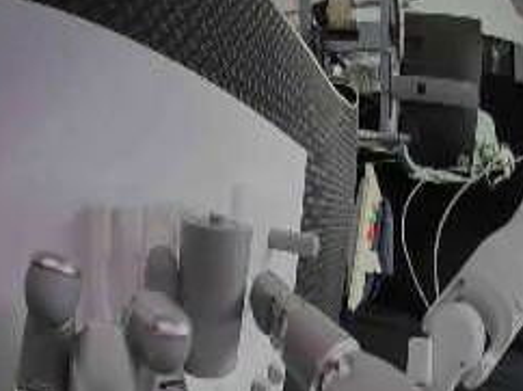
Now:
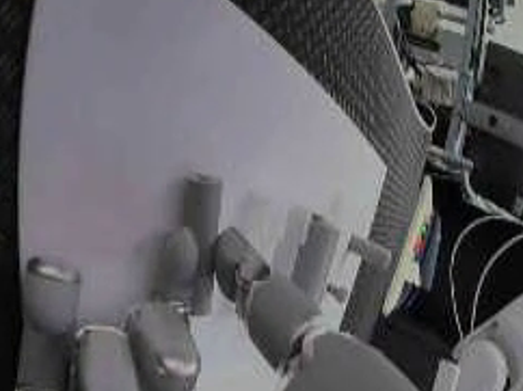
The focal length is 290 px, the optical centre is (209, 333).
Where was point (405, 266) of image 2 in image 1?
[363, 258]
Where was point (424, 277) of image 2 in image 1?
[384, 263]
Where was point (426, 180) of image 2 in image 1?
[368, 167]
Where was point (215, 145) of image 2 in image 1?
[23, 161]
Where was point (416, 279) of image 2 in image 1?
[376, 268]
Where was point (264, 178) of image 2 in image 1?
[112, 183]
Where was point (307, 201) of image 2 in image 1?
[192, 201]
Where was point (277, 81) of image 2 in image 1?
[108, 68]
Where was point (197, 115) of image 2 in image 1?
out of view
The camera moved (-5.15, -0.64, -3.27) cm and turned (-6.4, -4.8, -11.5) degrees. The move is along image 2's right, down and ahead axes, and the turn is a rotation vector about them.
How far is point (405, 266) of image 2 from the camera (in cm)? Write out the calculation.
In image 1: (363, 258)
Lens distortion: too large to triangulate
Depth by eye ≈ 125.6 cm
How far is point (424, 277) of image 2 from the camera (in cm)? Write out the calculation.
In image 1: (384, 263)
Lens distortion: too large to triangulate
Depth by eye ≈ 136.2 cm
